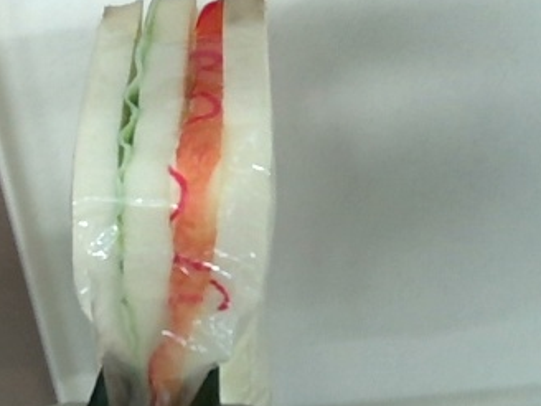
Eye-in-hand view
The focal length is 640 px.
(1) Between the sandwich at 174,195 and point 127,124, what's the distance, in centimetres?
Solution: 2.5 centimetres
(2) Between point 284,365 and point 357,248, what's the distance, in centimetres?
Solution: 6.6 centimetres
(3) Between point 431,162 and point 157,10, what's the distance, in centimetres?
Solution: 13.5 centimetres
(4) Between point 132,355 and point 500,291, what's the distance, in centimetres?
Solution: 20.1 centimetres
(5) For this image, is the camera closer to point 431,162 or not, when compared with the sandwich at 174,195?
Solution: no
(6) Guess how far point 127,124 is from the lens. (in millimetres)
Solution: 158 millimetres
